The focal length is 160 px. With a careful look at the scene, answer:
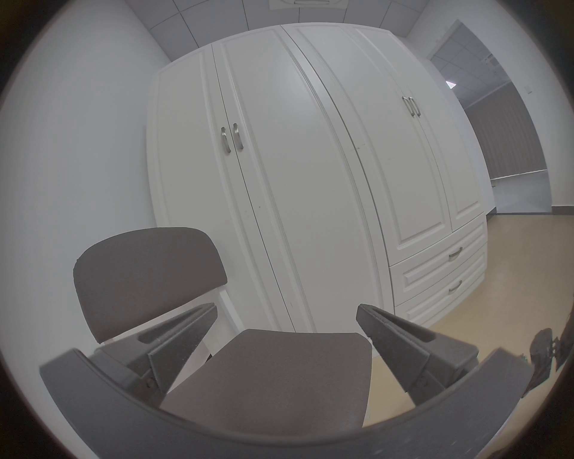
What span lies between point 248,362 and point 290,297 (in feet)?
0.846

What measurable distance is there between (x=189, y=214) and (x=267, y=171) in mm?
315

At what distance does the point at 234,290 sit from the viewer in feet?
1.667

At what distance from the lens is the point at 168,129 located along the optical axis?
0.483 metres

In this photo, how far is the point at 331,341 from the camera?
0.922 ft

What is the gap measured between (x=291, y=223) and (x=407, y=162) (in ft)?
1.689

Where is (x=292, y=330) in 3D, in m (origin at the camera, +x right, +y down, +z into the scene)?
(0.023, 0.372, 0.513)

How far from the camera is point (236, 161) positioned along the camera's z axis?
0.486 metres

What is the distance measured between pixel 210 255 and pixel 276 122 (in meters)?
0.492

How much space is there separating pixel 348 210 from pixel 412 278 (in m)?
0.395

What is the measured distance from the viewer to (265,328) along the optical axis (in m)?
0.515

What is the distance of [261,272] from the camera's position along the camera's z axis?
1.651ft

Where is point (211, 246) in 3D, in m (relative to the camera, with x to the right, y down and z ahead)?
(-0.228, 0.049, 0.447)

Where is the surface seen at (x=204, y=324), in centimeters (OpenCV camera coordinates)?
(-4.9, 5.7, 7.8)

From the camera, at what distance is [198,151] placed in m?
0.486

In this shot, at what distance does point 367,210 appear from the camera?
0.487 metres

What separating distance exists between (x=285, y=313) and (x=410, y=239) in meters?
0.542

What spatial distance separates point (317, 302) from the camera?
50.6 cm
